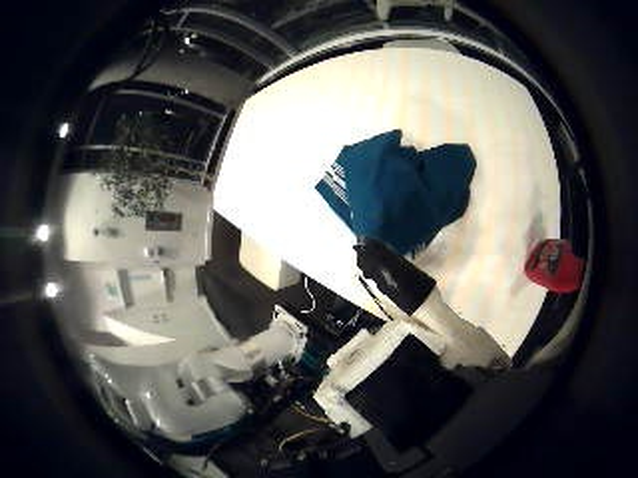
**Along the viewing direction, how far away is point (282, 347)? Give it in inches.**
14.0 inches

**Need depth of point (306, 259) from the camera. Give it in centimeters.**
47.0 centimeters

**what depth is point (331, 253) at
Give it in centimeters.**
41.7 centimeters

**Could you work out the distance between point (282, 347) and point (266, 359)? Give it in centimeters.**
5.9 centimeters

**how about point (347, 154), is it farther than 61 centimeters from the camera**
No

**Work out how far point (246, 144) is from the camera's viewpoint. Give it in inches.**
30.3 inches

